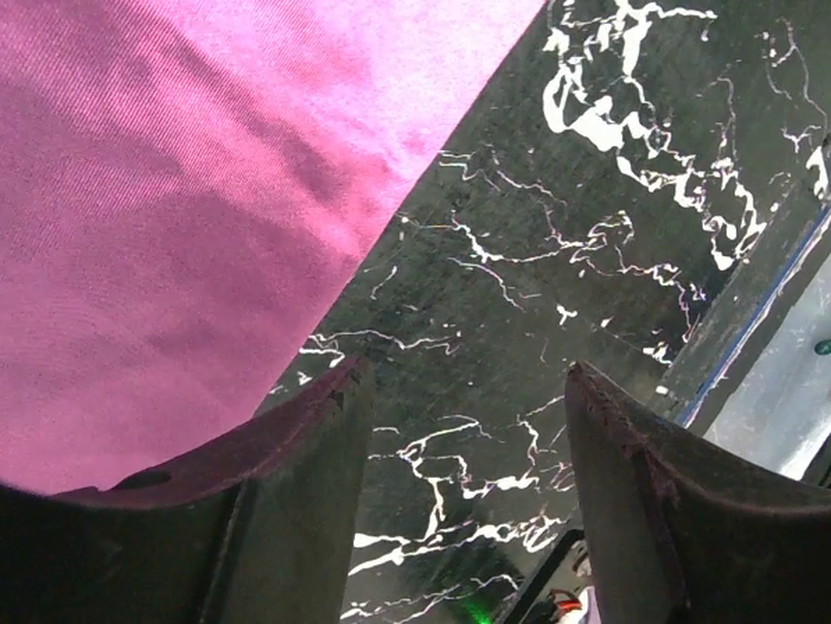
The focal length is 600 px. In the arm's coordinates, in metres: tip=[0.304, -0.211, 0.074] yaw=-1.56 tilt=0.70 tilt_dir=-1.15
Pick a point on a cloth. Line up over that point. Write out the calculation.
Cloth: at (177, 116)
Where the gripper would land: (353, 267)
Offset right in the picture ≈ -0.038 m
Offset up in the picture ≈ 0.055 m
Picture right, in the arm's axes = (cos(yaw), sin(yaw)) = (cos(-1.56), sin(-1.56)) = (0.011, -1.000)
Picture up, in the arm's axes = (-sin(yaw), cos(yaw)) = (1.000, 0.011)
Move = offset right × picture right + offset up × picture up = -0.038 × (0.011, -1.000) + 0.055 × (1.000, 0.011) = (0.055, 0.039) m
New position = tip + move = (0.304, -0.211) + (0.055, 0.039) = (0.359, -0.172) m
Length of the move = √(0.055² + 0.039²) = 0.067 m
Lined up before the move (within 0.02 m)? 0.067 ≥ 0.02, so no
